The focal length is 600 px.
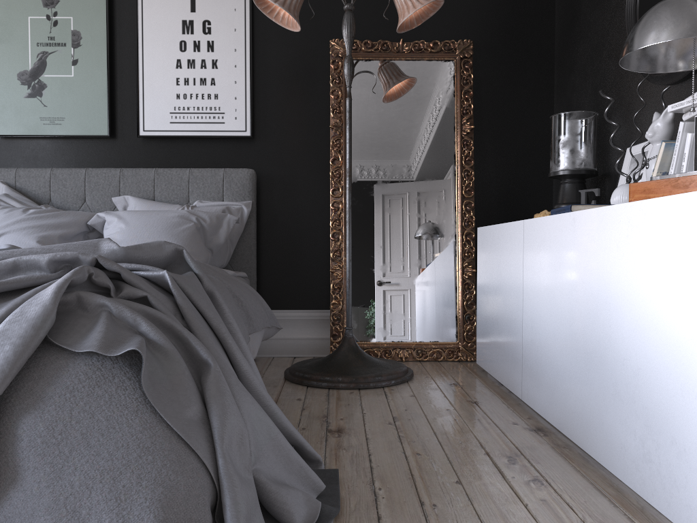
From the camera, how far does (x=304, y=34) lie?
13.7 feet

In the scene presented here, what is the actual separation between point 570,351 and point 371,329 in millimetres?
1947

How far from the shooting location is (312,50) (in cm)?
418

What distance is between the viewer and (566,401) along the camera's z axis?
7.43 ft

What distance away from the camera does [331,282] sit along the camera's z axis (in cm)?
405

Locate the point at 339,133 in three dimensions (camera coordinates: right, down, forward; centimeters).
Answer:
(-6, -95, 409)

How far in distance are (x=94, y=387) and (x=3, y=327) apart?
0.87ft

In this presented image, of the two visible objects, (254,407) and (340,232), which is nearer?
(254,407)

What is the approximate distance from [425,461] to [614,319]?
2.63 feet

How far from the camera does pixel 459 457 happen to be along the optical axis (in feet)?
7.11

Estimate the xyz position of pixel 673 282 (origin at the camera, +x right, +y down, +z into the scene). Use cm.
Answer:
(83, 2, 154)

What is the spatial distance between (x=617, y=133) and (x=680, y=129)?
129 cm

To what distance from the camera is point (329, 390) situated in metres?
3.21

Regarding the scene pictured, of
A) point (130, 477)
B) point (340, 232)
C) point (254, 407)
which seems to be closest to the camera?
point (130, 477)

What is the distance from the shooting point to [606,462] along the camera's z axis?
75.9 inches

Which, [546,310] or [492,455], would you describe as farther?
[546,310]

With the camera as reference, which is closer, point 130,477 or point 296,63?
point 130,477

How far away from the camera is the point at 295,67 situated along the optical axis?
13.7 feet

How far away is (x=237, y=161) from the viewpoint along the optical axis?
420cm

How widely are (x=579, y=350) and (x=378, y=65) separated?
107 inches

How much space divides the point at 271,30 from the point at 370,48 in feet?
2.29

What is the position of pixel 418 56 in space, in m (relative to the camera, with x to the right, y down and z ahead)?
(0.48, -1.49, 4.14)

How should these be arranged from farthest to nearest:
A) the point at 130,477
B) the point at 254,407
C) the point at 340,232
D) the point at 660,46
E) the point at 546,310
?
1. the point at 340,232
2. the point at 546,310
3. the point at 660,46
4. the point at 254,407
5. the point at 130,477
